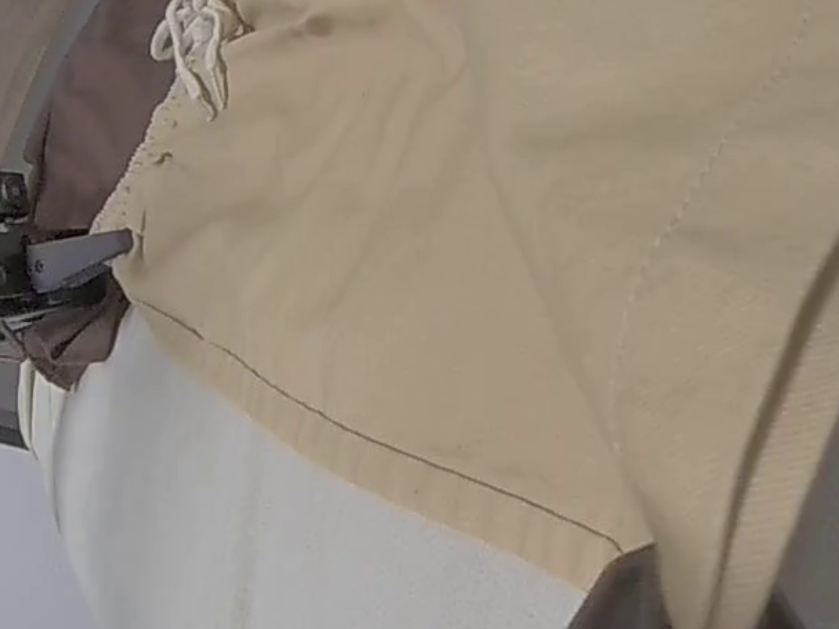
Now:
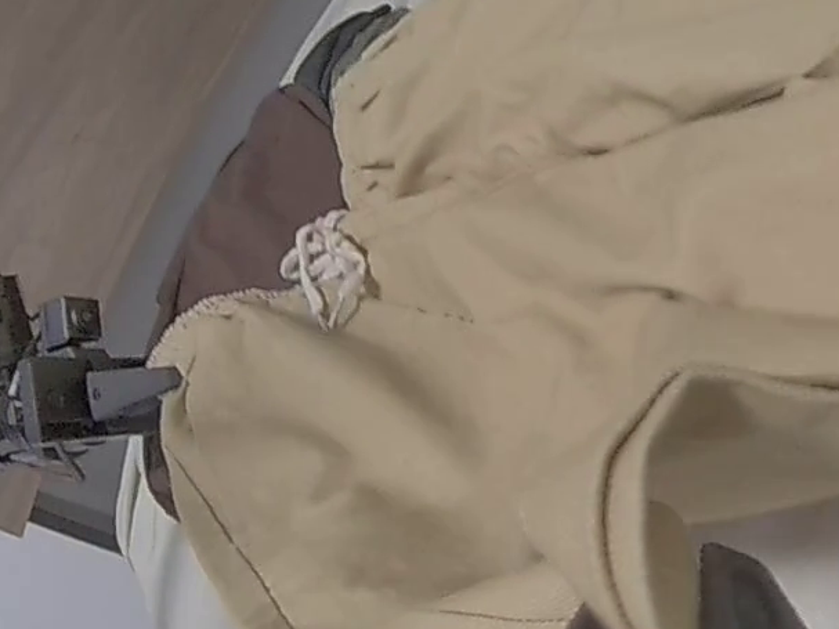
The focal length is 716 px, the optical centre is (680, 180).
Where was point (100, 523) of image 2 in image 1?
[3, 420]
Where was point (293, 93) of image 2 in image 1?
out of view
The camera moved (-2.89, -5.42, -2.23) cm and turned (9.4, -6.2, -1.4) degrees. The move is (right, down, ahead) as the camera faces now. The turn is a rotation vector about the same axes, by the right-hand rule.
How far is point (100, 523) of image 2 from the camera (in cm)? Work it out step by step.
Same point in image 1: (3, 420)
Lens distortion: too large to triangulate
Depth by eye ≈ 75.0 cm
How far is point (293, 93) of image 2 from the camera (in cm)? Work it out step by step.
Same point in image 1: out of view, so can't triangulate
Depth by eye ≈ 60.7 cm
